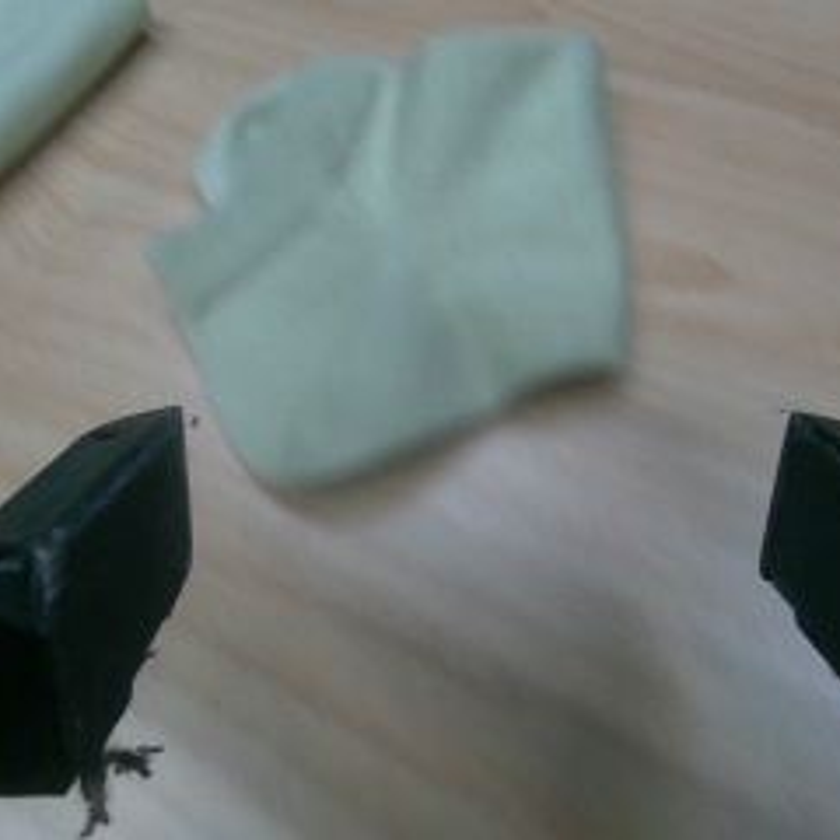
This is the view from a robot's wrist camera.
Planning a pinch grasp on the pale green sock located at (393, 271): how wide is it?
=> 10.4 cm
